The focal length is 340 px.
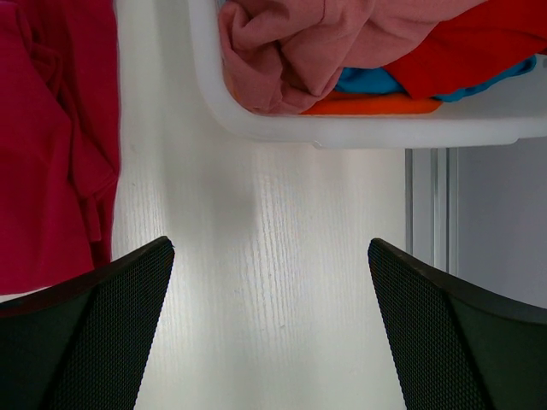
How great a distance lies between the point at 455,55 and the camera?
21.0 centimetres

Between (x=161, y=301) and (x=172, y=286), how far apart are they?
0.469 feet

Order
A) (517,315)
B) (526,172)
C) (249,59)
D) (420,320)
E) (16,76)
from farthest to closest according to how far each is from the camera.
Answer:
(526,172), (16,76), (249,59), (420,320), (517,315)

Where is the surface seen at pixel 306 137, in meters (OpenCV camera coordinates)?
(0.017, -0.036, 0.181)

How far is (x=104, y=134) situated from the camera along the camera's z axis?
0.242 meters

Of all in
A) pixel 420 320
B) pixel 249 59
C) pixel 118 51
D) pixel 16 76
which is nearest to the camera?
pixel 420 320

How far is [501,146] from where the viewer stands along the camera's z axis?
0.312 metres

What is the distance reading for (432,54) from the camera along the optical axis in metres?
0.210

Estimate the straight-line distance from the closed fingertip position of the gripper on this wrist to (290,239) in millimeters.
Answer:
144

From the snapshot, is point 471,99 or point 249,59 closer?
point 249,59

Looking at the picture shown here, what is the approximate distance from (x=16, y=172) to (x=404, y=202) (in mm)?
307

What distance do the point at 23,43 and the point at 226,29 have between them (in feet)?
0.424

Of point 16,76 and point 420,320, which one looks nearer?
point 420,320

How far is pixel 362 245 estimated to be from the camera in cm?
30.9

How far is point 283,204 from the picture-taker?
11.33 inches

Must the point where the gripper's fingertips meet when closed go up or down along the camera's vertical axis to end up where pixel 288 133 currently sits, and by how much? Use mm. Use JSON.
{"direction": "up", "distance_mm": 56}

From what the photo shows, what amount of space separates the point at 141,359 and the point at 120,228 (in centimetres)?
16.3

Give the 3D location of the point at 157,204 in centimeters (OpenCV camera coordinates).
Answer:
(-9.3, 0.0, 26.4)

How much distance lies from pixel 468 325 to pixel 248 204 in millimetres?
218

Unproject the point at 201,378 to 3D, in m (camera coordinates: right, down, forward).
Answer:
(-0.063, 0.150, 0.286)

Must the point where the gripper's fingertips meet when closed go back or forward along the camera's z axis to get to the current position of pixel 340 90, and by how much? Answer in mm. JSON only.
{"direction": "forward", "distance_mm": 64}

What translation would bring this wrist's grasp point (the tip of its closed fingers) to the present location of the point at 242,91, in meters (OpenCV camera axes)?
(-0.014, -0.077, 0.027)

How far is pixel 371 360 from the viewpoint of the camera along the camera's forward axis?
32.3 centimetres

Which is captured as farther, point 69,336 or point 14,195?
point 14,195

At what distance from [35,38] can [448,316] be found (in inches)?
11.03

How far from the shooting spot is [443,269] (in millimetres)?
334

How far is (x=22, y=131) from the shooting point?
21.1 centimetres
